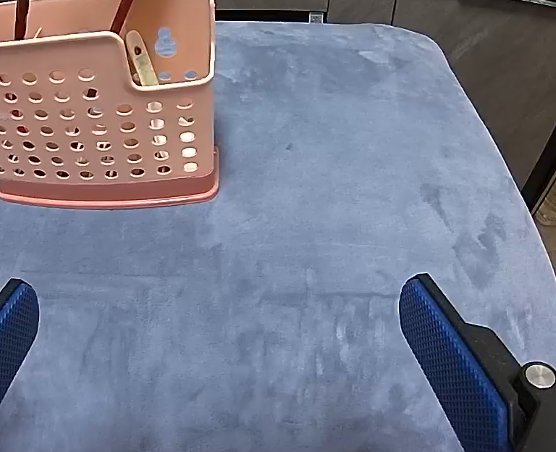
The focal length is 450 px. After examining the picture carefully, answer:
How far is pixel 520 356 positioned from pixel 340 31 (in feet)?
1.37

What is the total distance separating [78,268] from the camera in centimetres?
29.0

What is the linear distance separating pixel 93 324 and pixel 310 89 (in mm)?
298

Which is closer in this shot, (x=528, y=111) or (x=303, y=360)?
(x=303, y=360)

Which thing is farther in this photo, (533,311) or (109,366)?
(533,311)

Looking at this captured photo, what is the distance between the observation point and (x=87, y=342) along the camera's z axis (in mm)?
258

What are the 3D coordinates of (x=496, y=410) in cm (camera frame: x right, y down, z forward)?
(4.2, 3.6, 7.3)

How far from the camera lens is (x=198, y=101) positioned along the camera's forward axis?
0.27 m

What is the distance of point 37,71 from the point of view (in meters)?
0.23

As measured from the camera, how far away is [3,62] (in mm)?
218

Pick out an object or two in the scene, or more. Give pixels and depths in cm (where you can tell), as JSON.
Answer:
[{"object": "blue-cloth bench", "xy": [289, 251], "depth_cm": 31.3}, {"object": "wooden spoon", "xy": [140, 59]}, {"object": "perforated pink plastic utensil basket", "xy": [87, 122], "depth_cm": 26.1}]

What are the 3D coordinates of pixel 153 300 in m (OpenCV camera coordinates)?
(-0.080, 0.050, 0.282)

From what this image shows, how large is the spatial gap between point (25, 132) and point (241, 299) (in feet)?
0.60

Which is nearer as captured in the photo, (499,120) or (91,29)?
(91,29)

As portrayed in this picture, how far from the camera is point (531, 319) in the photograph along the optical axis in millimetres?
287

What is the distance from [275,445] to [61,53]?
253mm

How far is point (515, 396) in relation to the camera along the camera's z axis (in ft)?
0.24

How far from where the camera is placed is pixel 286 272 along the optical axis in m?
0.30
